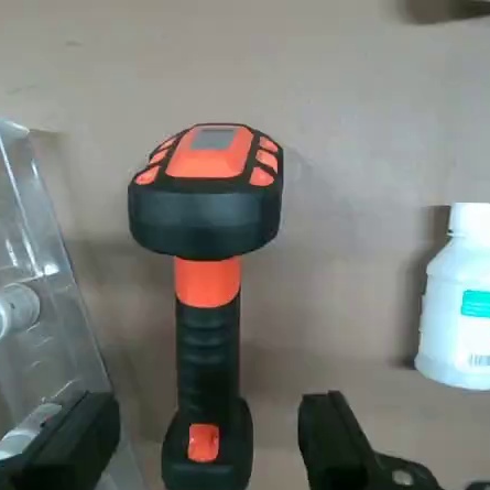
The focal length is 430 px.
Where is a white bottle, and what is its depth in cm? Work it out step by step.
Position in the image: (467, 309)
Edge pixels: (457, 385), (483, 204)
Size in pixels = √((483 − 457)² + (385 − 204)²) = 183 px
Physical size ≈ 9.8 cm
Distance from the camera = focal length × physical size ÷ size in pixels = 430 × 9.8 ÷ 183 = 23.0 cm
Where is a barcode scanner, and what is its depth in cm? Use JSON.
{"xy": [206, 276], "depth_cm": 19.1}
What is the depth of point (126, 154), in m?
0.263
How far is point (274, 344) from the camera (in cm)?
27.5
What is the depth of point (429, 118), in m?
0.248
